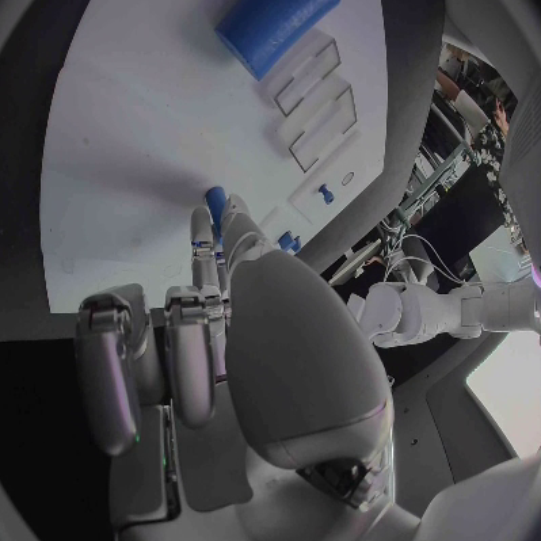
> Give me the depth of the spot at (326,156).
188 millimeters
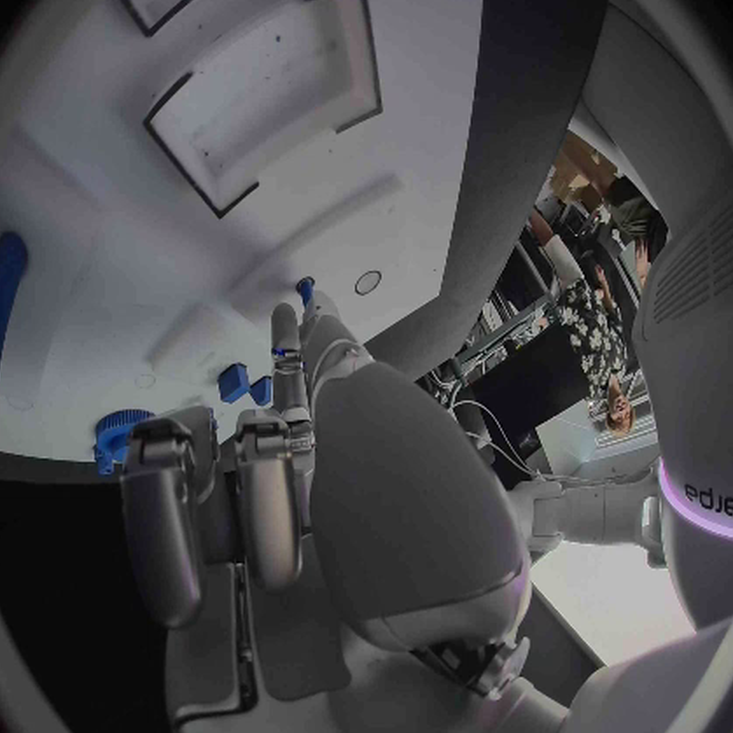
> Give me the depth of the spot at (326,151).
88 millimeters
